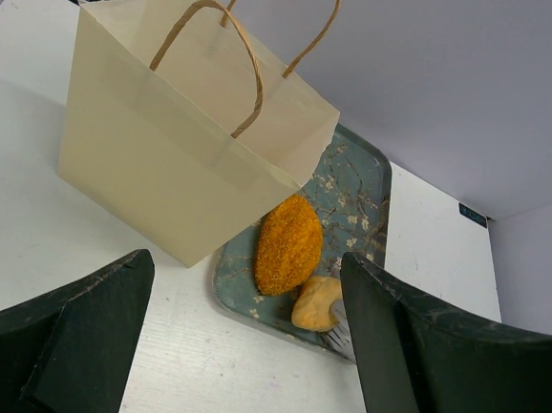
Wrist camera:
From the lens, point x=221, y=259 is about 0.541 m away.
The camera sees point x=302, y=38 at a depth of 0.634 m.
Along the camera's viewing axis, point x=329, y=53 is 0.653 m out.
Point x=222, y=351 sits 0.498 m from the camera.
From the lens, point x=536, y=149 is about 0.780 m away.
